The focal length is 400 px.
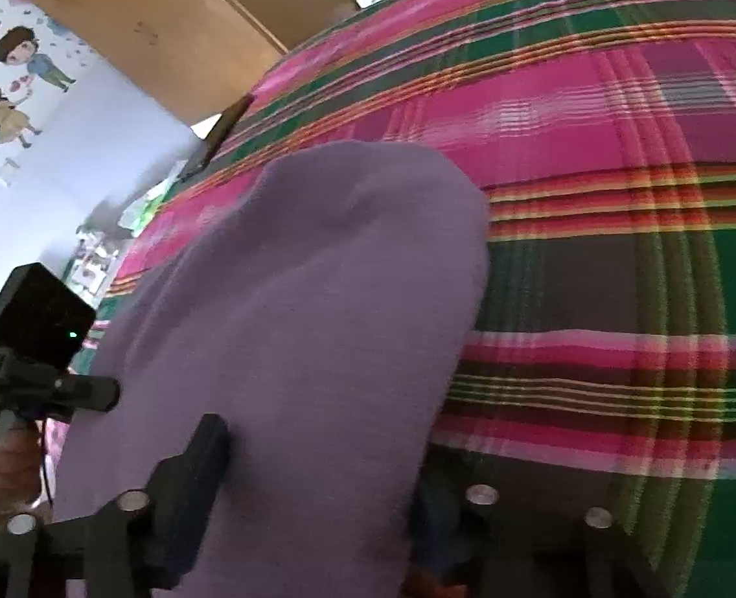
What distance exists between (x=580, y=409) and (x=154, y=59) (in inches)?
68.27

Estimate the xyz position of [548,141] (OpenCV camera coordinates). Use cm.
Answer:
(8.5, -7.2, 16.1)

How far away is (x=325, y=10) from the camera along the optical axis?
114.2 cm

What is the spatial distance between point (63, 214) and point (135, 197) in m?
0.343

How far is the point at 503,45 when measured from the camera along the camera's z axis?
229mm

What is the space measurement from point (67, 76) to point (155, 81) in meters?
0.438

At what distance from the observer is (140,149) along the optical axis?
150.9 cm

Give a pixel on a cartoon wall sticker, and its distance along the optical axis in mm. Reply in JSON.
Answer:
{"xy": [3, 93], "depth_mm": 984}

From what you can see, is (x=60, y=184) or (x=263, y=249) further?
(x=60, y=184)

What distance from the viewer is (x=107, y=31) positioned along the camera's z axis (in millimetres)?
1090

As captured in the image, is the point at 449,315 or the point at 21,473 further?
the point at 21,473

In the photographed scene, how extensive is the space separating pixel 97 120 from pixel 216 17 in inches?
32.13

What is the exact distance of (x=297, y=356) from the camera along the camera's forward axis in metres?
0.127

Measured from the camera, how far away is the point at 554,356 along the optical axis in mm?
114

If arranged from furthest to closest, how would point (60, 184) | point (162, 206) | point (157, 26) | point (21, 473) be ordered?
point (60, 184) > point (157, 26) > point (162, 206) > point (21, 473)

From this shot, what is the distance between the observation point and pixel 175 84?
1.354 m

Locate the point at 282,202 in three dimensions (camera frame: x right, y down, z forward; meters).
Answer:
(-0.037, -0.043, 0.170)

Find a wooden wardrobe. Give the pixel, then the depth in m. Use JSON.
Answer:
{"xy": [159, 2], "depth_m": 0.918}

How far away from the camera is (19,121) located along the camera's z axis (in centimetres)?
107.3
